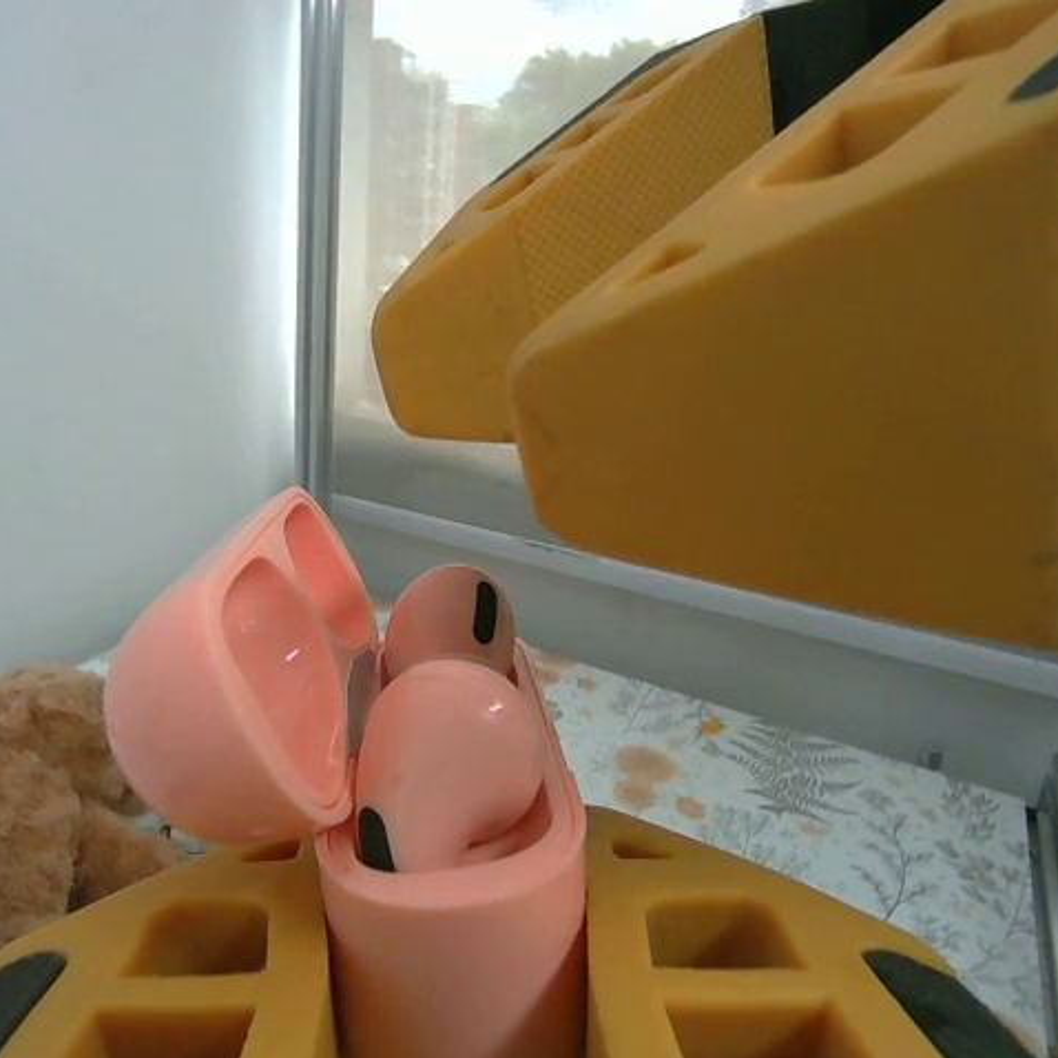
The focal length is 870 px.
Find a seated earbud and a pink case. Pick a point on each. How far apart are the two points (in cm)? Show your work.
Seated earbud: at (450, 751), depth: about 7.3 cm
Pink case: at (240, 685), depth: about 6.8 cm
Gap across the image: about 1.8 cm
Depth gap = 7.3 - 6.8 = 0.5 cm
Distance = sqrt(gap across the image^2 + depth gap^2) = sqrt(1.8^2 + 0.5^2) = 1.9 cm
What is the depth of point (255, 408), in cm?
91.6
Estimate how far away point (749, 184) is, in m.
0.063
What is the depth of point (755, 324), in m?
0.055
